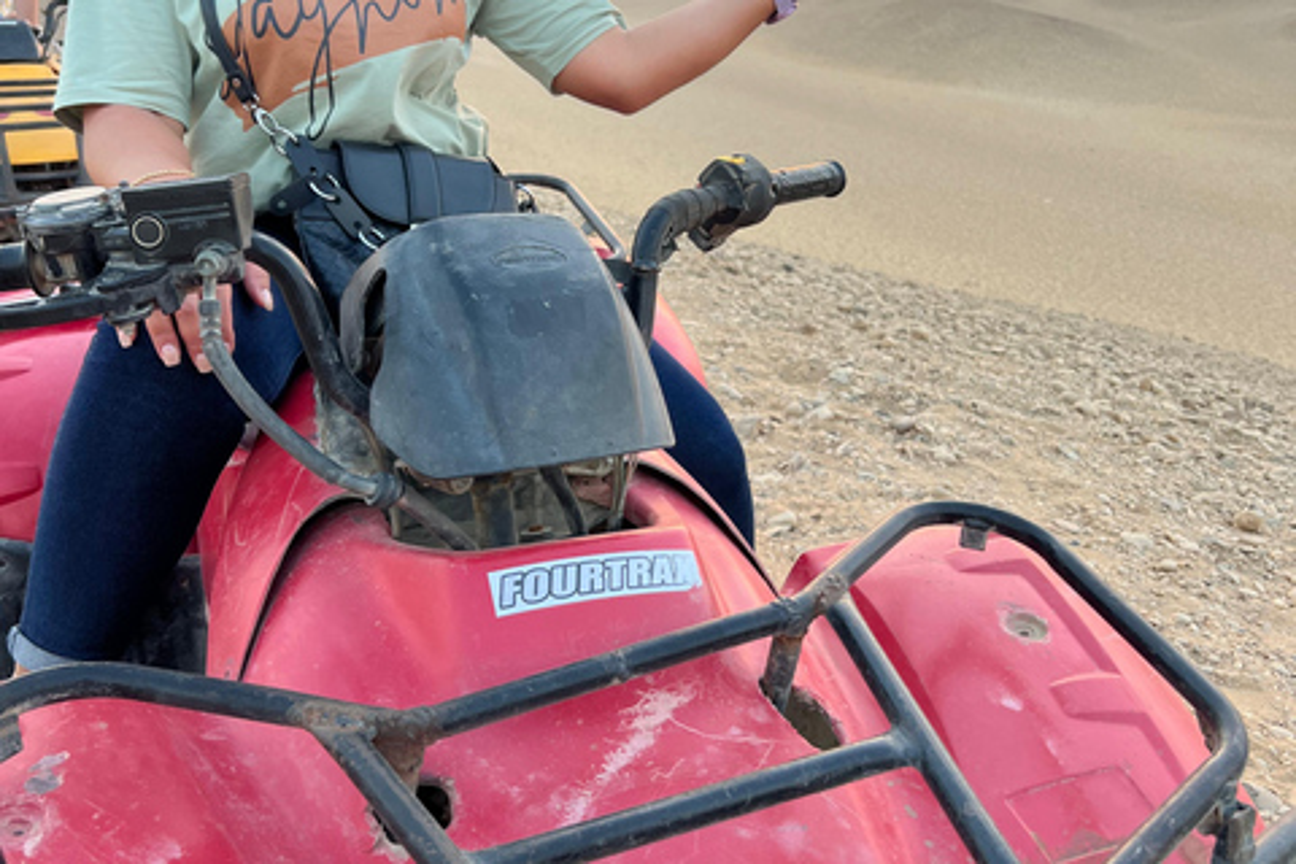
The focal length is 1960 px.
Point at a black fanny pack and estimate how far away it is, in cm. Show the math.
Location: (392, 184)
Opposite edges: (282, 190), (514, 190)
Apparent size = 514 - 282 = 232 px
Physical size ~ 20.5 cm
Distance = focal length * physical size / apparent size = 1960 * 20.5 / 232 = 173.2 cm
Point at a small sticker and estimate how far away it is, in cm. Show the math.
Location: (592, 579)
Opposite edges: (492, 592), (695, 568)
Apparent size = sqrt((695 - 492)**2 + (592 - 568)**2) = 204 px
Physical size ~ 14.9 cm
Distance = focal length * physical size / apparent size = 1960 * 14.9 / 204 = 143.2 cm
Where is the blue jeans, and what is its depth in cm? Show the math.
Location: (182, 457)
Opposite edges: (41, 506), (684, 371)
Apparent size = sqrt((684 - 41)**2 + (506 - 371)**2) = 657 px
Physical size ~ 54.2 cm
Distance = focal length * physical size / apparent size = 1960 * 54.2 / 657 = 161.7 cm
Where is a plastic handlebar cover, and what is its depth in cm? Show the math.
Location: (808, 182)
Opposite edges: (776, 187), (843, 176)
Apparent size = sqrt((843 - 776)**2 + (187 - 176)**2) = 68 px
Physical size ~ 6.1 cm
Distance = focal length * physical size / apparent size = 1960 * 6.1 / 68 = 175.8 cm
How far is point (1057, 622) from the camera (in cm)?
160.6
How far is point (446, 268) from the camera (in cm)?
142.5
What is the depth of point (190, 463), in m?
1.632
